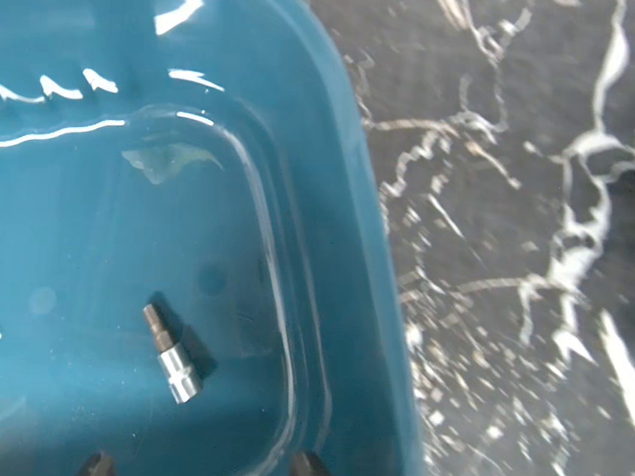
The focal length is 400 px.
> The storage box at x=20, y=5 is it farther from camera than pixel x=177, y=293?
nope
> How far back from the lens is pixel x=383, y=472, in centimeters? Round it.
roughly 12 cm
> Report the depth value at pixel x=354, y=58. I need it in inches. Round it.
roughly 7 in
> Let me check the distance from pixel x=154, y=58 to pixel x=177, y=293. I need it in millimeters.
roughly 78 mm
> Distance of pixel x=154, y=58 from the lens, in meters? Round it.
roughly 0.13 m
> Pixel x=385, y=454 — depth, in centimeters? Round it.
roughly 12 cm
